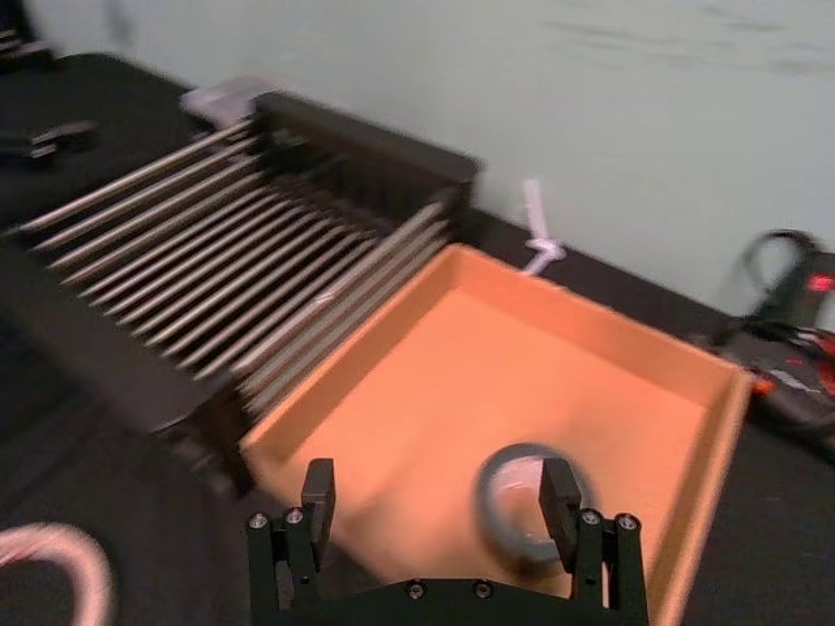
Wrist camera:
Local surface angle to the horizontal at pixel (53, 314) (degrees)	2 degrees
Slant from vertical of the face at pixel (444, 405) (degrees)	90 degrees
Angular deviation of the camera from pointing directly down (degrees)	46 degrees
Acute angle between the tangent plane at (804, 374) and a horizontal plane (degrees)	24 degrees
